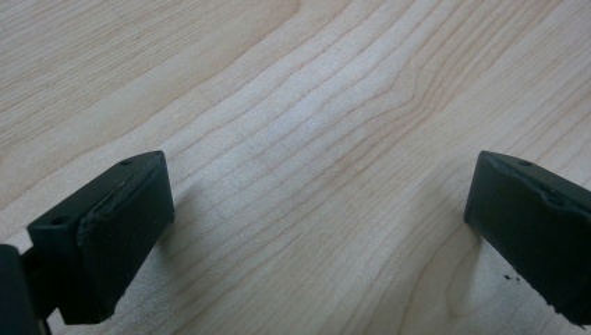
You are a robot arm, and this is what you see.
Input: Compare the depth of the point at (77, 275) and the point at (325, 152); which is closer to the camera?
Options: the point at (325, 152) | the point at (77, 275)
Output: the point at (77, 275)
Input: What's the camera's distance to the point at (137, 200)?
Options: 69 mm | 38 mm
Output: 69 mm
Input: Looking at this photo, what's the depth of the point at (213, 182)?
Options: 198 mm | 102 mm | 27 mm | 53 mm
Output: 102 mm
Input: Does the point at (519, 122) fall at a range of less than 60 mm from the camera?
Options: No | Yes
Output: No
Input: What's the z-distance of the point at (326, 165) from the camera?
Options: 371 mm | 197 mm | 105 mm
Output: 105 mm
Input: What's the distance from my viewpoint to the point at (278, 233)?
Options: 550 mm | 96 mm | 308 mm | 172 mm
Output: 96 mm
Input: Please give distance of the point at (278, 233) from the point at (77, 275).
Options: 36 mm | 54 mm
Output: 54 mm
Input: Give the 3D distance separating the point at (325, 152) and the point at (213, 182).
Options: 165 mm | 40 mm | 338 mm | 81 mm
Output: 40 mm
